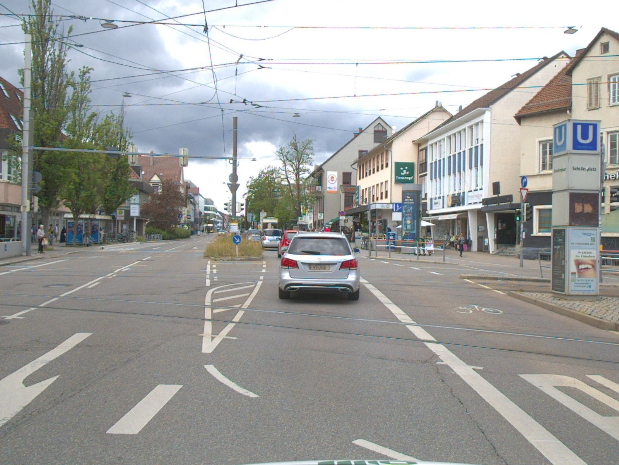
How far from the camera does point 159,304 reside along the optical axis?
13.4m

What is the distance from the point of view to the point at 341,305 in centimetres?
1347

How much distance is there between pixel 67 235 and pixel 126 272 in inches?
1668

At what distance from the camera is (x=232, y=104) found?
2059 cm

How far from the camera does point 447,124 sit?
5128 cm

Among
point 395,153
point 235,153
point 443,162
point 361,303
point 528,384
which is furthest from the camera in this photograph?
point 395,153

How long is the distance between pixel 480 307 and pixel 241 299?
17.4 ft

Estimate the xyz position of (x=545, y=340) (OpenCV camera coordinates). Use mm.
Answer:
(3578, 1557, 9350)

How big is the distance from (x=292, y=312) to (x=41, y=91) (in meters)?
37.5

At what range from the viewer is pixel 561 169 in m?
13.8

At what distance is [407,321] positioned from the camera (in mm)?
11288

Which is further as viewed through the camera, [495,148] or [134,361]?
[495,148]

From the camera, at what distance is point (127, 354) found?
8.02 m

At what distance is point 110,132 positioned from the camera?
210 feet

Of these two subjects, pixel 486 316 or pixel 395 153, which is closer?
pixel 486 316

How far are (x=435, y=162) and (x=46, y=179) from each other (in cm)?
3247

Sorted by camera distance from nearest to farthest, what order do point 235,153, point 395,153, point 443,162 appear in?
point 235,153
point 443,162
point 395,153

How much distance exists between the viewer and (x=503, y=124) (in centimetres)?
4504

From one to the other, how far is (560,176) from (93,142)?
150ft

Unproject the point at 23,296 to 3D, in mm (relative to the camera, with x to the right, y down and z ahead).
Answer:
(-6837, 1463, 15259)

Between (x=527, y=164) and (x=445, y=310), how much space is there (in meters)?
29.1

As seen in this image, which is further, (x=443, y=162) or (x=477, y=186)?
(x=443, y=162)

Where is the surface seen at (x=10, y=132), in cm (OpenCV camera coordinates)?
(-2307, -737, 4919)
